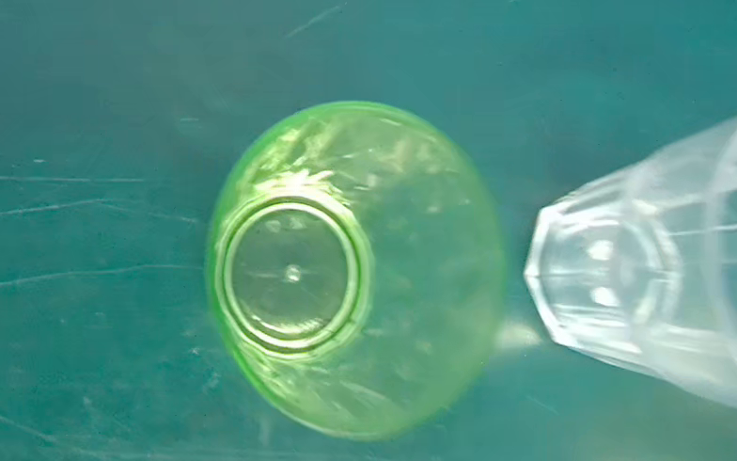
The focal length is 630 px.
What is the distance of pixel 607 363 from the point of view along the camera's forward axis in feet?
0.848

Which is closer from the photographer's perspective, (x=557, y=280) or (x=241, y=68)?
(x=241, y=68)

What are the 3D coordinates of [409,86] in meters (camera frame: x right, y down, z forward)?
(0.013, -0.051, 0.237)

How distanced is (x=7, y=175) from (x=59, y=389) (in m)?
0.065

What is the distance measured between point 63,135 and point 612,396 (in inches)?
8.59

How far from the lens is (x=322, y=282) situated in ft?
0.720

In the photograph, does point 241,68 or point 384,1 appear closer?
point 241,68

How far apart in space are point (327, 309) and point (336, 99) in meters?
0.070

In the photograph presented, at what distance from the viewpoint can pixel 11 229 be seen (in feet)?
0.614

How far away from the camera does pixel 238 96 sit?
0.214 meters

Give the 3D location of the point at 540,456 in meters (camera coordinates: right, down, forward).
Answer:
(0.059, 0.075, 0.247)

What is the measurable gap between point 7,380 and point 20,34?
4.08 inches

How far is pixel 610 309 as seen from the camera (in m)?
0.207

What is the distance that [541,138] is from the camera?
10.01 inches

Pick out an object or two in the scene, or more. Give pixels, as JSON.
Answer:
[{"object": "short green glass", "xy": [352, 272]}]

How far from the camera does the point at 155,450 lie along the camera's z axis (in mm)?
200

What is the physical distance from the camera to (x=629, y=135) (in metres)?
0.268
